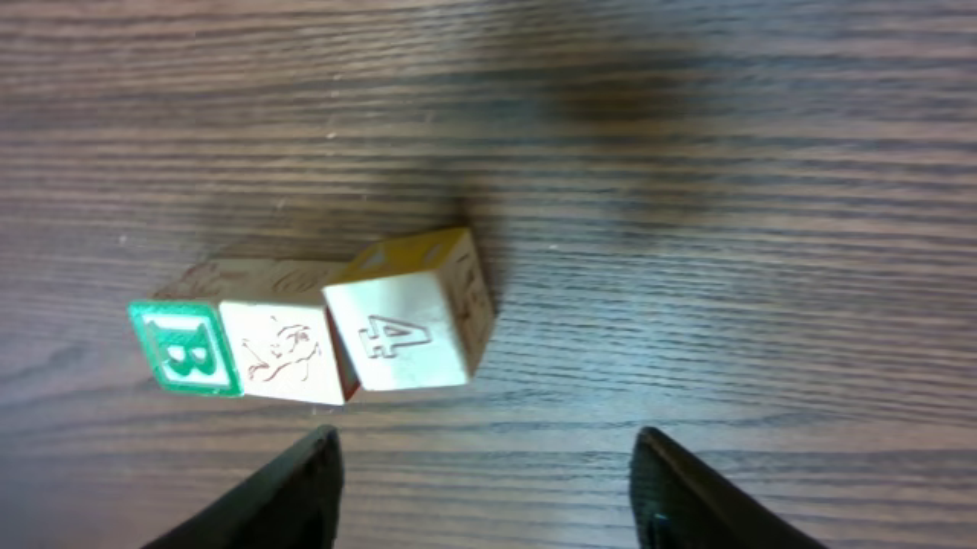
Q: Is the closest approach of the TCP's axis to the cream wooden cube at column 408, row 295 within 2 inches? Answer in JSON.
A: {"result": true}
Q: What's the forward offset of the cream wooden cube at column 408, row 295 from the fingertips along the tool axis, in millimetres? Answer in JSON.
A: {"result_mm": 27}
